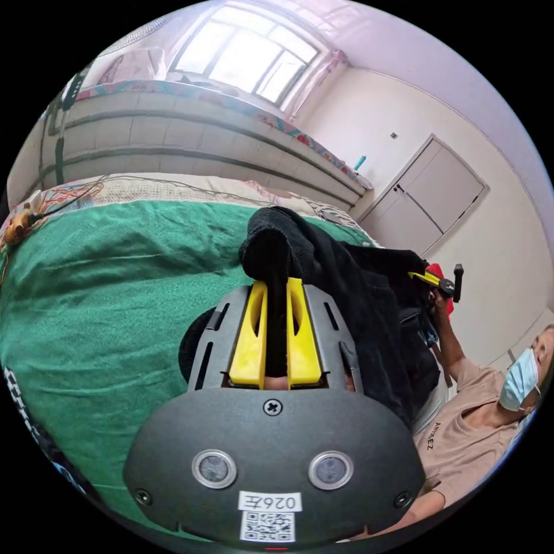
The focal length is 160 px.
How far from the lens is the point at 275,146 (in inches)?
40.19

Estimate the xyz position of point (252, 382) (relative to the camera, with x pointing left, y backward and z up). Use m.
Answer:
(0.011, -0.061, -0.045)

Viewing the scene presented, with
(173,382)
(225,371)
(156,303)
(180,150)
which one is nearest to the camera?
(225,371)

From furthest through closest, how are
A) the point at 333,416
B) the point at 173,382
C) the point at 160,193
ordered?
the point at 160,193
the point at 173,382
the point at 333,416

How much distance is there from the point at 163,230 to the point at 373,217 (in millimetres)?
2625

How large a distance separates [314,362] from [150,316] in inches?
8.60

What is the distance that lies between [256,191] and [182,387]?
0.632 metres

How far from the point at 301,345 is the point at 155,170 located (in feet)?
4.070

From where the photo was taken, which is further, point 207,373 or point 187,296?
point 187,296

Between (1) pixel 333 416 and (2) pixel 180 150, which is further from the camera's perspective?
(2) pixel 180 150

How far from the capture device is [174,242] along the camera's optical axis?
0.256m

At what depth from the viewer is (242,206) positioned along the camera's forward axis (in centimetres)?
43.7

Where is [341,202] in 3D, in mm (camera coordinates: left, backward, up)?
(-920, -2113, 1071)

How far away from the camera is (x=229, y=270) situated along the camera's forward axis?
0.300 meters

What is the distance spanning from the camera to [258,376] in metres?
0.062

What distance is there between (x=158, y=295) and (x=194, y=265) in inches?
3.19

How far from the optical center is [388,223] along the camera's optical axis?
197.8 cm

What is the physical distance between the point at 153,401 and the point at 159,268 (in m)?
0.193

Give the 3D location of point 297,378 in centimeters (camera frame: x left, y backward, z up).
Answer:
(-0.9, -6.1, -4.3)

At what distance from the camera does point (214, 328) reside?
0.267ft

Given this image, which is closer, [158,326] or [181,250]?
[158,326]

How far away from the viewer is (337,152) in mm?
2240

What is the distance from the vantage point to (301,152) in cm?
116.2
